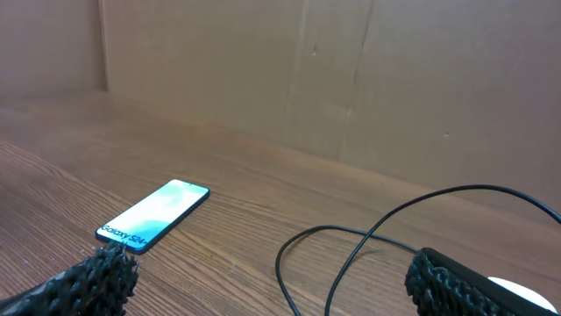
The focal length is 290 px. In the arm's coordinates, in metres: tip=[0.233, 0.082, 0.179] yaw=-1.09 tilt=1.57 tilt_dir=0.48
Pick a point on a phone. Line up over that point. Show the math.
Phone: pixel (138, 227)
Where the gripper would land: below the image
Offset right in the image ≈ -0.162 m
Offset up in the image ≈ 0.227 m
Image right, in the arm's axes = (cos(yaw), sin(yaw)) = (cos(-1.09), sin(-1.09)) = (0.462, -0.887)
Image up, in the arm's axes = (-sin(yaw), cos(yaw)) = (0.887, 0.462)
Move = offset right × image right + offset up × image up = -0.162 × (0.462, -0.887) + 0.227 × (0.887, 0.462) = (0.127, 0.249) m
Target = tip + move = (0.233, 0.082) + (0.127, 0.249) = (0.360, 0.331) m
Length of the move = √(0.127² + 0.249²) = 0.280 m
Lined up already (within 0.02 m)? 0.280 ≥ 0.02, so no
